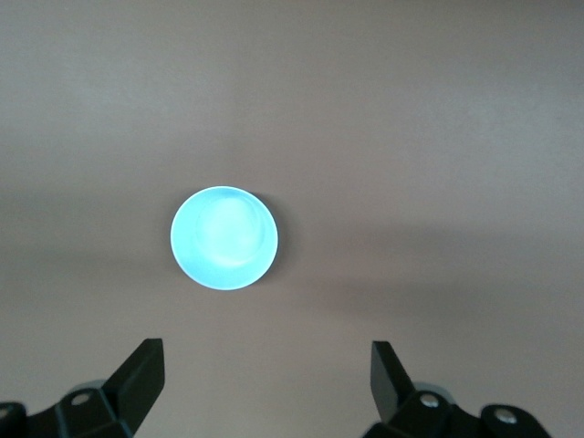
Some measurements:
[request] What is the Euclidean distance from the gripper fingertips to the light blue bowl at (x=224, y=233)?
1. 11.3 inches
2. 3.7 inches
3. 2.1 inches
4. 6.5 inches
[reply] 1. 11.3 inches
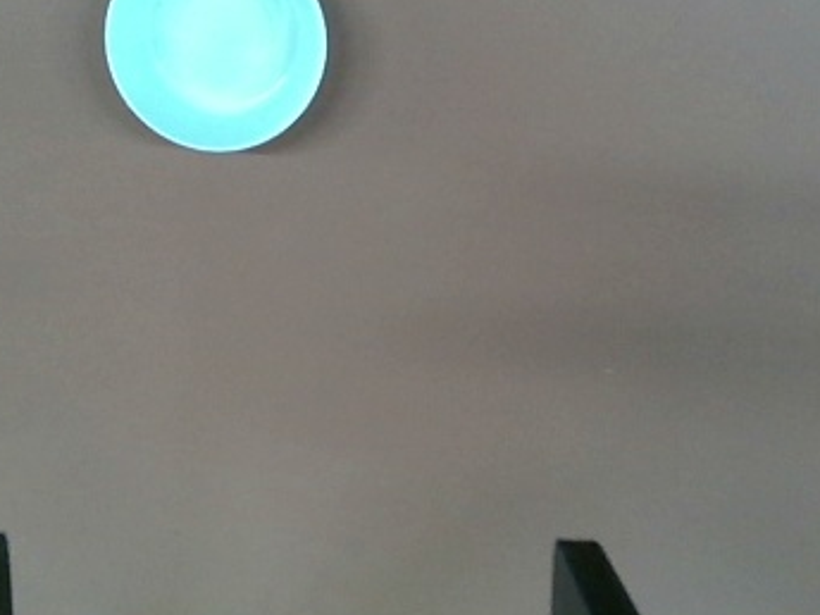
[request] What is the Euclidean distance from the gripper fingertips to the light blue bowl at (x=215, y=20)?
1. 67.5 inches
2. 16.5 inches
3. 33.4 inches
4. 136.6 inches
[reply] 2. 16.5 inches
